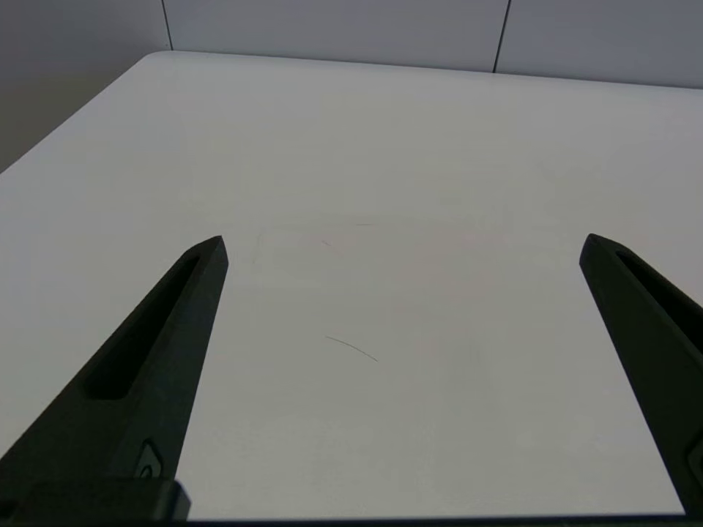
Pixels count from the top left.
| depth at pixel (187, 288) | 4 inches. |
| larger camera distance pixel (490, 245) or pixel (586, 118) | Pixel (586, 118). |
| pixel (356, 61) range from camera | 23 inches. |
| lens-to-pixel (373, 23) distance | 22 inches. |
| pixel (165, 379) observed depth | 3 inches. |
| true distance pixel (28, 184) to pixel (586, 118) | 20 inches. |
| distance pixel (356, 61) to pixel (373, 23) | 2 inches. |
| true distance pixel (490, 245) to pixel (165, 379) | 11 inches. |
